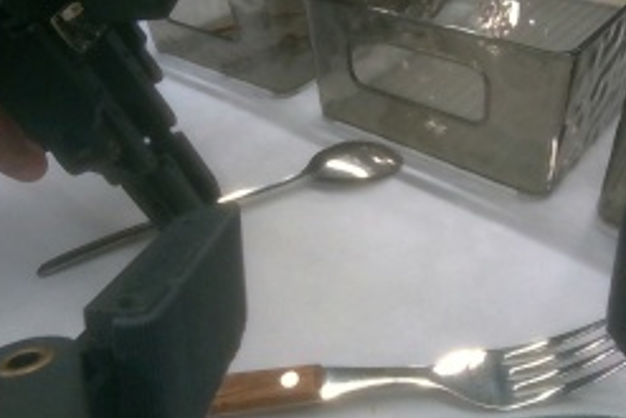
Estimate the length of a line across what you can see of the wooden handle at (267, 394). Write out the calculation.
Real span ~ 1.3 cm
Endpoints: (264, 370), (269, 410)
Span in pixels = sqrt((269 - 264)**2 + (410 - 370)**2) = 40 px
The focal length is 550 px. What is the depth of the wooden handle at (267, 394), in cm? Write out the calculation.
Depth = focal length * real span / span in pixels = 550 * 1.3 / 40 = 17.9 cm
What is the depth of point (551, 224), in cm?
25.6
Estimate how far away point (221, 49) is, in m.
0.374
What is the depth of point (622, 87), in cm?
29.9
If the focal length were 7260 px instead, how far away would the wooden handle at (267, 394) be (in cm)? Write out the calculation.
Depth = focal length * real span / span in pixels = 7260 * 1.3 / 40 = 235.9 cm
